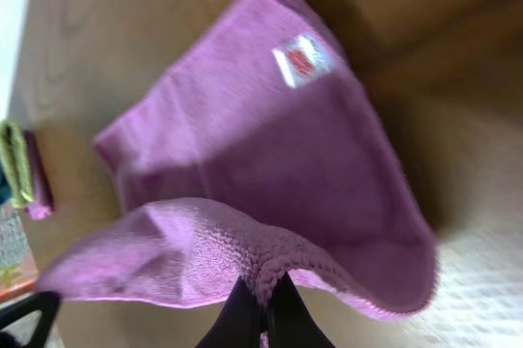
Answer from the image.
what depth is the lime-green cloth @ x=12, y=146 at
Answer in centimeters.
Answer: around 53.0 cm
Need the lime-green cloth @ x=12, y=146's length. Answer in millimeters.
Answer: around 149 mm
